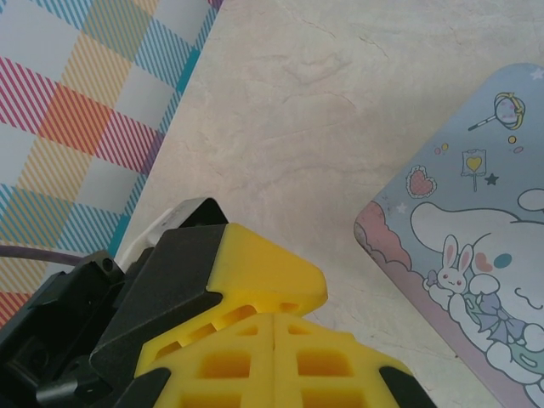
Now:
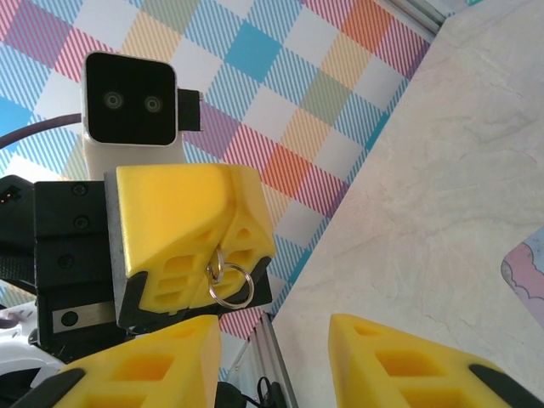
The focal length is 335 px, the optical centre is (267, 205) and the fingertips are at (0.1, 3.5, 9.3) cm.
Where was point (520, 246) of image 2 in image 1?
[371, 205]
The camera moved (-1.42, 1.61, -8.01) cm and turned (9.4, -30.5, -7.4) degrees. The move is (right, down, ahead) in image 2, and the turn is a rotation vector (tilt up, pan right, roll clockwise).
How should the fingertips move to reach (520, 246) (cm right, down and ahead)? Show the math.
Match in image 1: (371, 205)
Lens distortion: small
With the camera's turn undone = (371, 205) rotated by (-9.4, 30.5, 7.4) degrees = (636, 309)
Shift in x = 636 - 520 = 116 px
Pixels from centre = 636 - 267 = 369 px
Depth = (focal length * move right - pixels from centre * move ahead) / shift = (335 * (-1.42) - 369 * (-8.01)) / 116 = (-475.7 - (-2955.69)) / 116 = 2479.99 / 116 = 21.4 cm
Right of the camera ~ 16.4 cm
Down from the camera ~ 2.7 cm
Offset = (right, down, depth) - fingertips = (16.4, 2.7, 21.4) - (0.1, 3.5, 9.3) = (16.3, -0.8, 12.1) cm
If I closed now, would that point be between the fingertips? no
